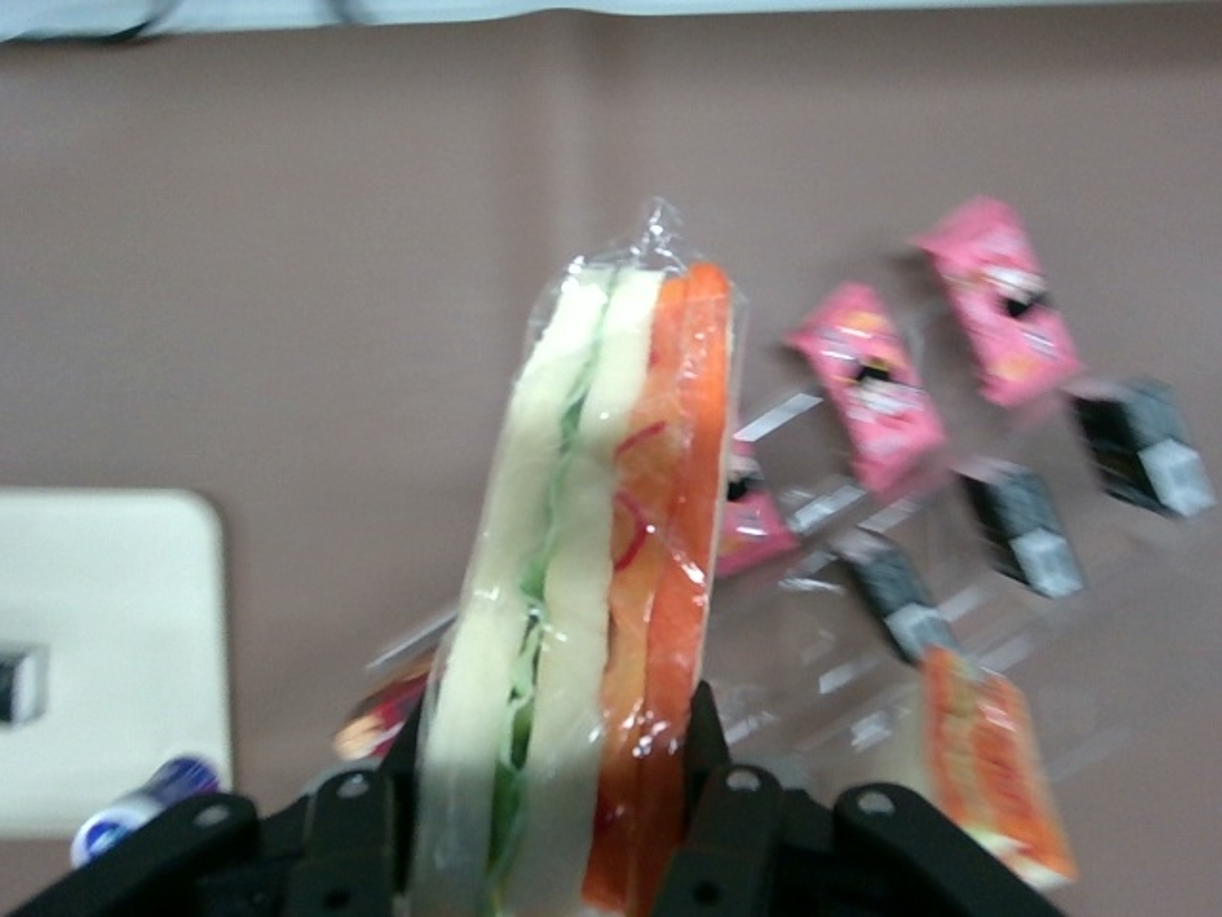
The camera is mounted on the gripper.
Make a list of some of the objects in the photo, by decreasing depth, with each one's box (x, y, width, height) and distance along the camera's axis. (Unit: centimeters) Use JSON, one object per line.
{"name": "white plastic board", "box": [0, 489, 231, 348], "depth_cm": 56.1}
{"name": "small black box", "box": [0, 644, 48, 82], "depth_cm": 55.1}
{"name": "pink candy packet", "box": [716, 437, 82, 138], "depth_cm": 48.0}
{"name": "pink candy packet", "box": [787, 283, 158, 212], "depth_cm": 46.6}
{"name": "pink candy packet", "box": [916, 197, 165, 210], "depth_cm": 46.0}
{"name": "small black box", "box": [832, 529, 127, 136], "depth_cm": 39.9}
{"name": "small black box", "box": [959, 458, 124, 140], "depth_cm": 39.4}
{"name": "small black box", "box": [1069, 378, 145, 140], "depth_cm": 39.0}

